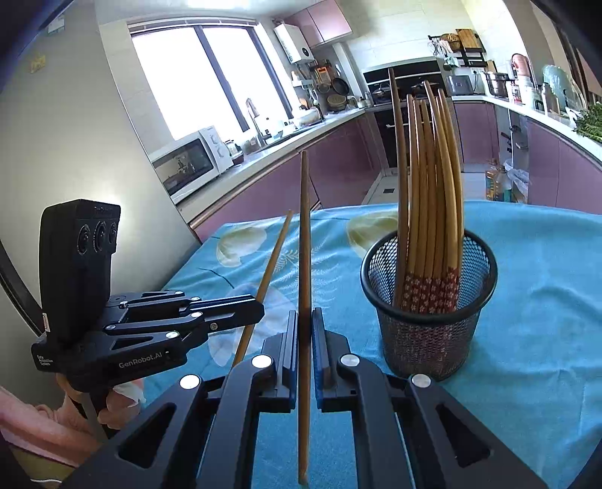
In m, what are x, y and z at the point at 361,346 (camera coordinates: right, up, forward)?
(0.056, -0.080, 0.201)

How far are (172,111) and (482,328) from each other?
1712 mm

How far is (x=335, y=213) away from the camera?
15.27 inches

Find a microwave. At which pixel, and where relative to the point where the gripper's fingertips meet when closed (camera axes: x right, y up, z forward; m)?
(192, 161), offset (-0.464, 0.457, 0.707)

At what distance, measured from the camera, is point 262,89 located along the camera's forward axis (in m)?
1.735

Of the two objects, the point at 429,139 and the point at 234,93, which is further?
the point at 234,93

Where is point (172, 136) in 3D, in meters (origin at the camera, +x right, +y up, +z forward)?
(-0.743, 0.718, 1.045)

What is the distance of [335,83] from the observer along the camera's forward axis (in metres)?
2.102

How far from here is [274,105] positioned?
189.2cm

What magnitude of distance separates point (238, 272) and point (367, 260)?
27.8 centimetres

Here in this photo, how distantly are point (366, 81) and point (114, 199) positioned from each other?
8.893 feet

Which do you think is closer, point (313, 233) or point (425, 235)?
point (425, 235)

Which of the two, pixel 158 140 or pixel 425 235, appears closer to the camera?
pixel 425 235

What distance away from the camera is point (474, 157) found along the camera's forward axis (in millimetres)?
1601

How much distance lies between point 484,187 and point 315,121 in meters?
1.614

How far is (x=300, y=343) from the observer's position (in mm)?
108

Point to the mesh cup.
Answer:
(429, 331)

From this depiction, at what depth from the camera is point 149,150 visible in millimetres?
945

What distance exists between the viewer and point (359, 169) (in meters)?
1.793
